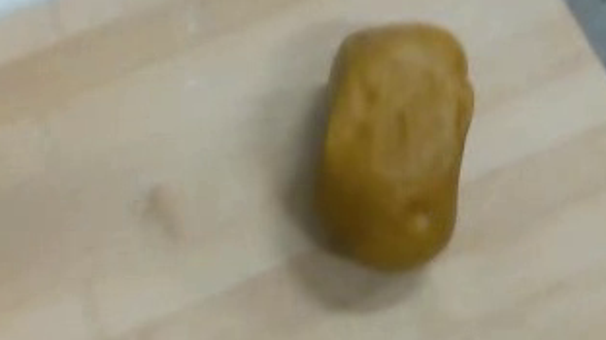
how long the yellow-brown potato-like vegetable in real life
(Unit: millimetres) Spell it out. Answer: Ninety-three millimetres
So how far away from us is the wooden cutting board in this picture? (Unit: millimetres) Spell it out. Answer: Four hundred sixty-five millimetres
How wide is the yellow-brown potato-like vegetable, for grasping purposes? (Unit: millimetres) Spell it out. Answer: Forty-nine millimetres
